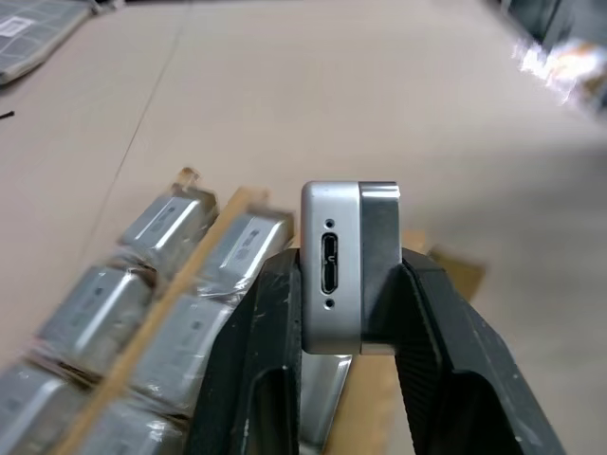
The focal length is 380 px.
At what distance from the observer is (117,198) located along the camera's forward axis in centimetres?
25.6

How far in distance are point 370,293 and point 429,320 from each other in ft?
0.058

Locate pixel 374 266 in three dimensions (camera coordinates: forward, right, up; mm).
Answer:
(83, 16, -8)

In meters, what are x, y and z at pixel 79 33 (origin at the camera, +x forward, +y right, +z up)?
(0.454, -0.275, 0.242)

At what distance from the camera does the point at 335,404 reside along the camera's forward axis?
12.7cm

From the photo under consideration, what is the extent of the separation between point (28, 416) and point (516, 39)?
1.576ft

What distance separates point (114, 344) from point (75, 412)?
1.00 inches

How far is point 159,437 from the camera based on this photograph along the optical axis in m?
0.120

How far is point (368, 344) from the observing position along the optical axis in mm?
81

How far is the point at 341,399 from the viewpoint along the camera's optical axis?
0.437ft

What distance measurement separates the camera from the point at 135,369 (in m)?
0.134

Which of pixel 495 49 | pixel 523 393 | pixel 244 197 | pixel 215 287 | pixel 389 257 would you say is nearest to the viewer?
pixel 523 393

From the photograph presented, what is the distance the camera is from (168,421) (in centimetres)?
12.4

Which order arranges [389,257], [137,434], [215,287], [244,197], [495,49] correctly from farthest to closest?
[495,49] → [244,197] → [215,287] → [137,434] → [389,257]

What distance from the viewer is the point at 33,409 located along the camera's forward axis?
0.128m

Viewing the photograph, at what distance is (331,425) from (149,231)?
0.385 ft

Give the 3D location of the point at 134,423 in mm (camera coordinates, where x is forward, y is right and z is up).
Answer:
(122, -56, -64)

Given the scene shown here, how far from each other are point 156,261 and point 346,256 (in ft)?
0.372

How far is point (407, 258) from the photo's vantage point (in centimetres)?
8.5

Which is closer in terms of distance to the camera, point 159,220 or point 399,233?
point 399,233

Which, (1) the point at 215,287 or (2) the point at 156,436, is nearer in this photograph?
(2) the point at 156,436

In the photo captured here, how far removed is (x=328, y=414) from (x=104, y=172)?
0.242 m
